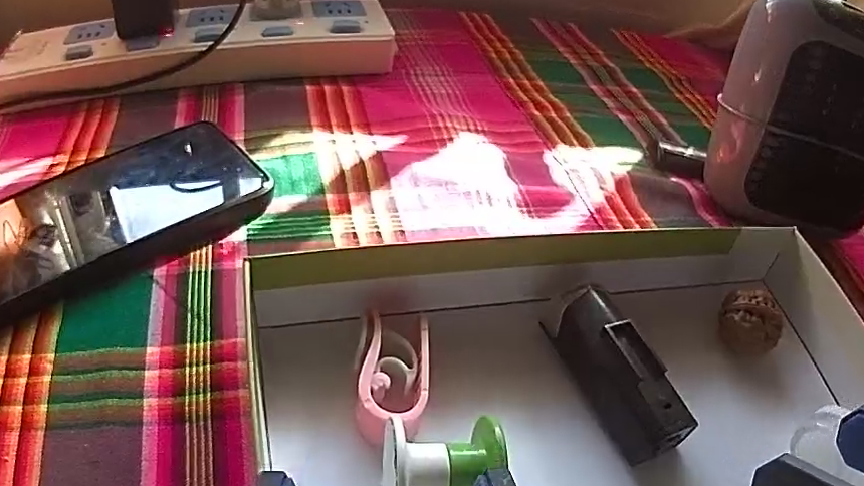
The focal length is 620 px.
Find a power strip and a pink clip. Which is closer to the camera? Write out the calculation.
Power strip: pixel (335, 34), depth ≈ 34.0 cm
Pink clip: pixel (391, 366), depth ≈ 19.8 cm
Depths: 19.8 < 34.0
Closer to the camera: pink clip
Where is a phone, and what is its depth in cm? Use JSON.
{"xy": [184, 189], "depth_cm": 25.5}
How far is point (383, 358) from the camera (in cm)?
20.7
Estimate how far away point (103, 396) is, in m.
0.20
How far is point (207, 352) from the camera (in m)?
0.21
